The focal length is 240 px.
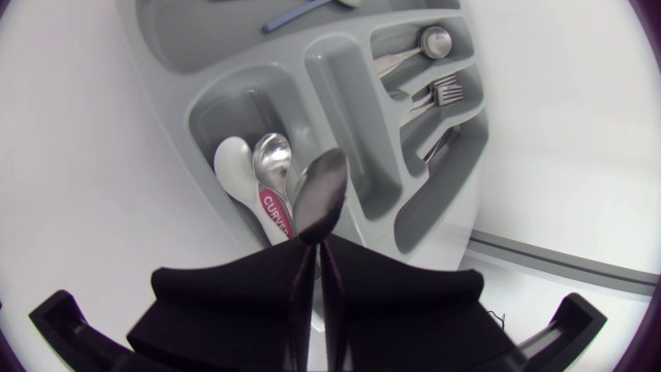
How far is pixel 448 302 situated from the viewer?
1.51 inches

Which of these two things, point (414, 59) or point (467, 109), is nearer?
point (414, 59)

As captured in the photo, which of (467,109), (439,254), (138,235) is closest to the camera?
(138,235)

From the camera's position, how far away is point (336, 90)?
0.158 meters

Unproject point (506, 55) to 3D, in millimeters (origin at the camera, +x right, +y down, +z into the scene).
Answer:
(454, -291, 383)

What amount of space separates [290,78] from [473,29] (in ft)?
1.936

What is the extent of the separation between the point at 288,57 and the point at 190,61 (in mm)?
60

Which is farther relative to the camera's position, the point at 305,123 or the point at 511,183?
the point at 511,183

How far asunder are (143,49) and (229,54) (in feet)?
0.197

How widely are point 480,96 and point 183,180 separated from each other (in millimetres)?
355

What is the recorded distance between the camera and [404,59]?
215 millimetres

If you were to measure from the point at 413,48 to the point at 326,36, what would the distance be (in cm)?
17.0

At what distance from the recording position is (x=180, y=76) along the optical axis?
0.083m

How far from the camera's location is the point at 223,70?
0.306 ft

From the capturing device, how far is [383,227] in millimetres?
171

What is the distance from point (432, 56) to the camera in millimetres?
242

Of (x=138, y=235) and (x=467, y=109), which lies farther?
(x=467, y=109)

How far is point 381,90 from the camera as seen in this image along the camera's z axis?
143mm

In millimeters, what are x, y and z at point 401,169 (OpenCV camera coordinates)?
(59, -3, 167)

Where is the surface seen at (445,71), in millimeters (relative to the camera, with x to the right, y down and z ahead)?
(144, -118, 226)

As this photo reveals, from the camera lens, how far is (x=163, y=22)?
0.307 ft

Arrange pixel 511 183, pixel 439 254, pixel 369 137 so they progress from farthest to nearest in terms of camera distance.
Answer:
pixel 511 183 > pixel 439 254 > pixel 369 137

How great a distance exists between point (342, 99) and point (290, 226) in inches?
3.88
